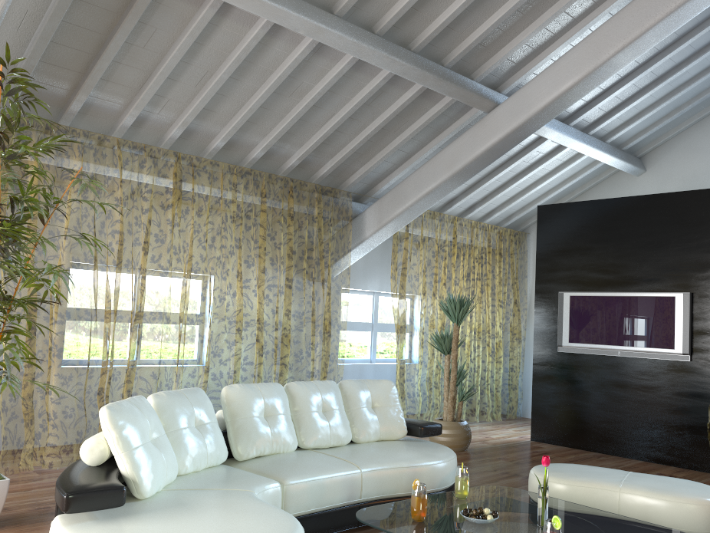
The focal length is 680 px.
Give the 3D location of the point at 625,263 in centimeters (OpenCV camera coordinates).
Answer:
(272, -3, 688)

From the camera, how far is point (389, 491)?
4.02 metres

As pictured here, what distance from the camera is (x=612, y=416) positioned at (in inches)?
269

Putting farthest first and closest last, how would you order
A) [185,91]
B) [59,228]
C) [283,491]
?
[59,228]
[185,91]
[283,491]

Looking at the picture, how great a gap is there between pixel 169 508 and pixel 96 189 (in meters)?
8.73

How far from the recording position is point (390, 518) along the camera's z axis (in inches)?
123

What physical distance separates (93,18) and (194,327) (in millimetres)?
6578

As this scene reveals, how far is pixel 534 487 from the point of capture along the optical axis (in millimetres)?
4108

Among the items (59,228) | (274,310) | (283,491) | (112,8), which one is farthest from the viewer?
(274,310)

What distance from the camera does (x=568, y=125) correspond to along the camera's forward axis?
7345mm

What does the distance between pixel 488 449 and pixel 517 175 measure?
10.9ft

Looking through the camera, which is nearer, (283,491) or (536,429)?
(283,491)

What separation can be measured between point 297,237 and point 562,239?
500 cm

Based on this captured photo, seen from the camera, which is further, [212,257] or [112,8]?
[212,257]

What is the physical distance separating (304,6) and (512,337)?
62.3 feet

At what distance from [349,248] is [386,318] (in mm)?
3456

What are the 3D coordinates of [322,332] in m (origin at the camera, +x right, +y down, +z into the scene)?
(-0.54, 1.08, 11.17)

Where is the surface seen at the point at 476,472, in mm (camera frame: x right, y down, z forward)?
(1011, 1716, 5660)

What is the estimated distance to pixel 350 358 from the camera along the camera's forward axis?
8.57 metres

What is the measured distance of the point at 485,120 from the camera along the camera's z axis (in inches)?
248

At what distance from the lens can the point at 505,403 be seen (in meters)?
16.0

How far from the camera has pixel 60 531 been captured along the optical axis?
254 centimetres

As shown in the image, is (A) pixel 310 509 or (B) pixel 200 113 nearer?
(A) pixel 310 509
